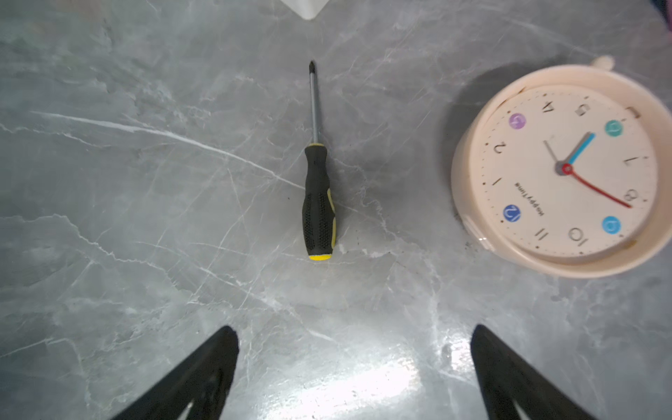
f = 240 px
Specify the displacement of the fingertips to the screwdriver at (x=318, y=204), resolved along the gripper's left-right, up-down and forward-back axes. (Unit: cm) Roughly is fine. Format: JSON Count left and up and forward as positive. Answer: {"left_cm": 2, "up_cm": 1, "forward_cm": 9}
